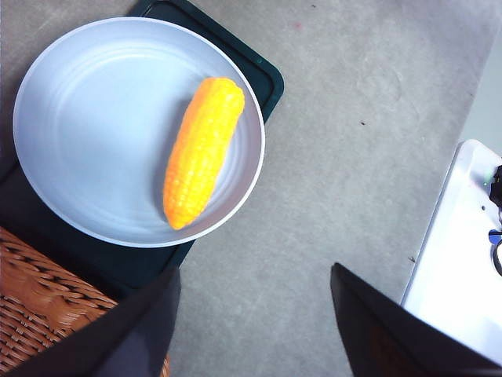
- How would the fingertips need to move, in cm along the camera axes x right, y up, z backward, to reach the corn? Give x, y, z.
= (-4.6, 6.3, -17.3)
